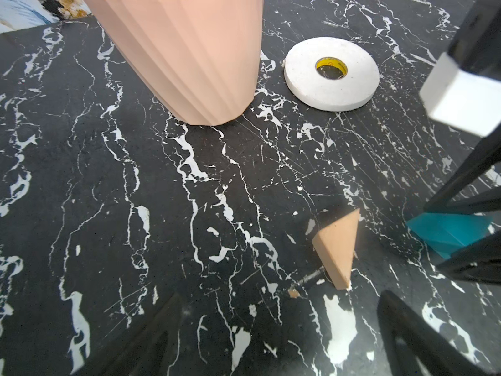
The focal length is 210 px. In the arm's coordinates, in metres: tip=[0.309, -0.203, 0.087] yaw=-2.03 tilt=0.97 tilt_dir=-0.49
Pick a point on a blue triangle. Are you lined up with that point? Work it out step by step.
Blue triangle: at (448, 232)
Where the gripper would land, going straight down: (276, 304)
Error right in the image: about 0.124 m
Error up in the image: about 0.041 m
Image right, in the arm's axes = (cos(yaw), sin(yaw)) = (cos(-2.03), sin(-2.03)) = (-0.443, -0.896)
Image up, in the arm's axes = (-sin(yaw), cos(yaw)) = (0.896, -0.443)
Move = error right * image right + error up * image up = 0.124 * (-0.443, -0.896) + 0.041 * (0.896, -0.443) = (-0.018, -0.129) m
Target = tip + move = (0.309, -0.203) + (-0.018, -0.129) = (0.291, -0.332) m
Length of the move = sqrt((-0.018)^2 + (-0.129)^2) = 0.130 m
Lined up (within 0.02 m)? 0.130 >= 0.02, so no
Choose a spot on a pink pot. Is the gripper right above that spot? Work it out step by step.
Pink pot: at (188, 59)
Where the gripper would land, going straight down: (276, 304)
Error right in the image: about -0.067 m
Error up in the image: about 0.144 m
Image right, in the arm's axes = (cos(yaw), sin(yaw)) = (cos(-2.03), sin(-2.03)) = (-0.443, -0.896)
Image up, in the arm's axes = (-sin(yaw), cos(yaw)) = (0.896, -0.443)
Move = error right * image right + error up * image up = -0.067 * (-0.443, -0.896) + 0.144 * (0.896, -0.443) = (0.159, -0.004) m
Target = tip + move = (0.309, -0.203) + (0.159, -0.004) = (0.468, -0.207) m
Length of the move = sqrt(0.159^2 + (-0.004)^2) = 0.159 m
Lined up (within 0.02 m)? 0.159 >= 0.02, so no
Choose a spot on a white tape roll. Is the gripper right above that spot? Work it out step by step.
White tape roll: at (331, 73)
Where the gripper would land, going straight down: (276, 304)
Error right in the image: about 0.070 m
Error up in the image: about 0.250 m
Image right, in the arm's axes = (cos(yaw), sin(yaw)) = (cos(-2.03), sin(-2.03)) = (-0.443, -0.896)
Image up, in the arm's axes = (-sin(yaw), cos(yaw)) = (0.896, -0.443)
Move = error right * image right + error up * image up = 0.070 * (-0.443, -0.896) + 0.250 * (0.896, -0.443) = (0.193, -0.173) m
Target = tip + move = (0.309, -0.203) + (0.193, -0.173) = (0.502, -0.376) m
Length of the move = sqrt(0.193^2 + (-0.173)^2) = 0.259 m
Lined up (within 0.02 m)? 0.259 >= 0.02, so no
